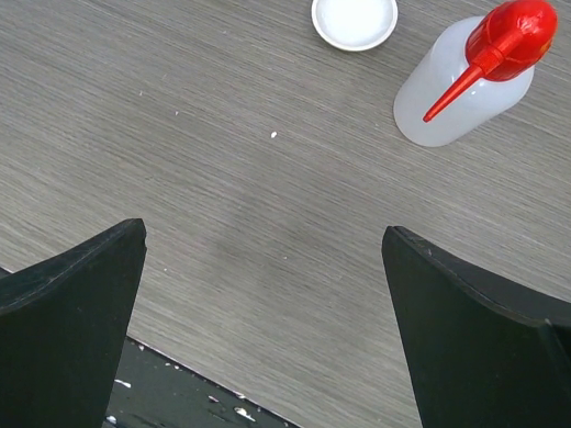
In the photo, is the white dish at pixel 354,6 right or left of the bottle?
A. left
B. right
A

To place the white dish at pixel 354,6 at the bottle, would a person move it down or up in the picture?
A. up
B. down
B

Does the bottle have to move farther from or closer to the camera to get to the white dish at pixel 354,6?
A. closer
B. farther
B

